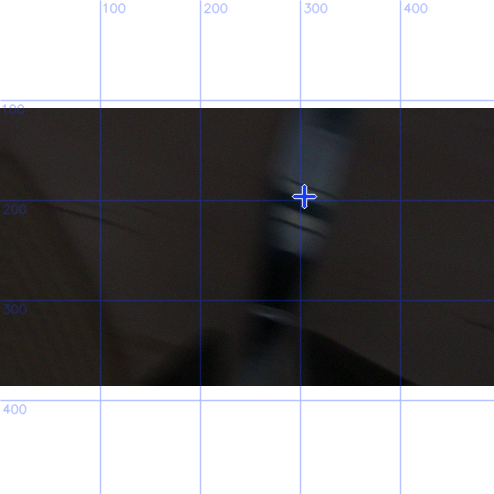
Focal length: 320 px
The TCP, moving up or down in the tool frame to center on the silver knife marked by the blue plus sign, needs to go five centimetres up.
